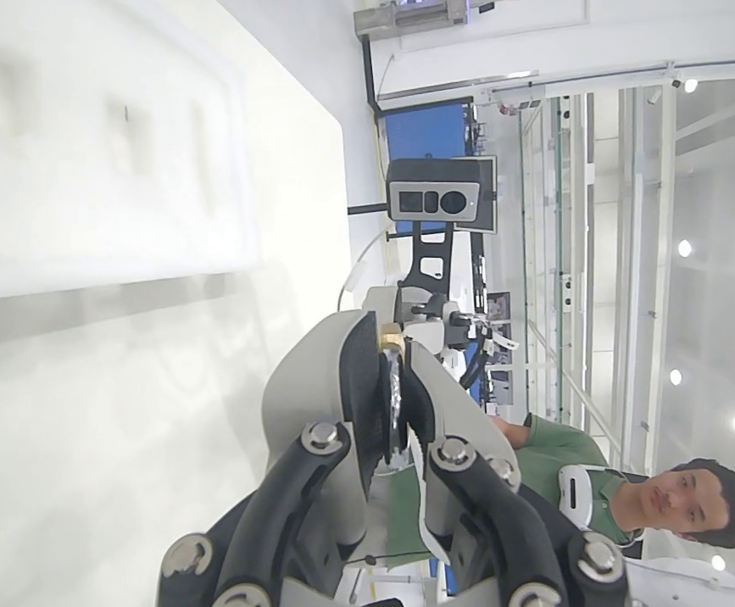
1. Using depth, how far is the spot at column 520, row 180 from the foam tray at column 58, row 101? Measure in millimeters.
Straight line: 5001 millimeters.
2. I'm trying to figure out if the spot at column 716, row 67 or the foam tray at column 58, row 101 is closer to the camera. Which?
That's the foam tray at column 58, row 101.
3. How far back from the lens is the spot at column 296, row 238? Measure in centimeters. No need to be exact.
It's about 64 centimeters away.
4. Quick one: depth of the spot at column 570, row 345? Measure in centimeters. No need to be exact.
The depth is 496 centimeters.
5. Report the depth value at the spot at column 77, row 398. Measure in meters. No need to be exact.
Looks like 0.28 meters.
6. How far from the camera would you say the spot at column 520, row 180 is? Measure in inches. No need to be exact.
Approximately 184 inches.
